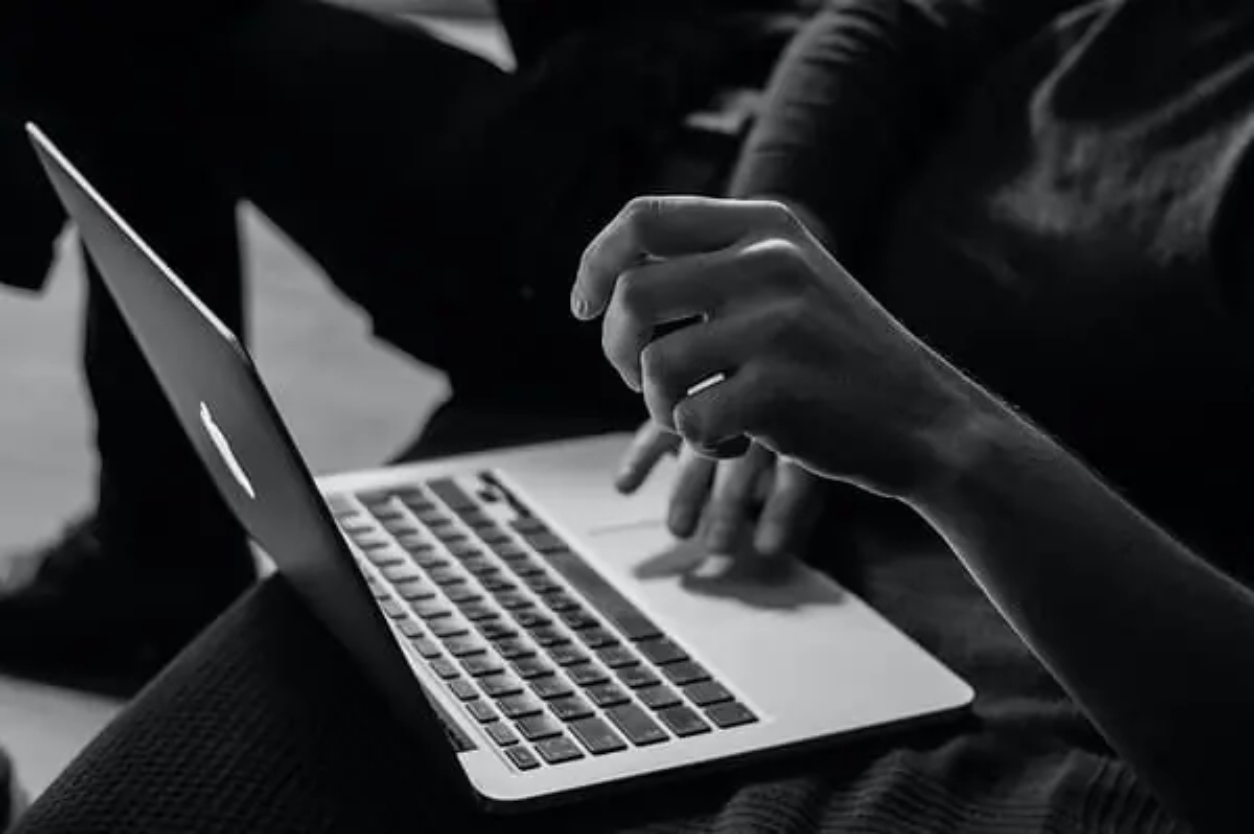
I need to know: is the laptop nearer the camera than the point at (x=274, y=67) is?
(A) No
(B) Yes
=> B
What's the camera depth reading for the laptop lid?
(A) 40.0 centimetres
(B) 160.3 centimetres
(C) 80.1 centimetres
=> C
I'm wondering how far the point at (x=523, y=122) is from the laptop at (x=521, y=586).
(A) 30.3 centimetres
(B) 16.5 centimetres
(C) 9.0 centimetres
(D) 55.4 centimetres
=> A
Along the viewing direction, how far away is the laptop keyboard?
(A) 39.7 centimetres
(B) 86.5 centimetres
(C) 18.2 centimetres
(D) 188.2 centimetres
=> B
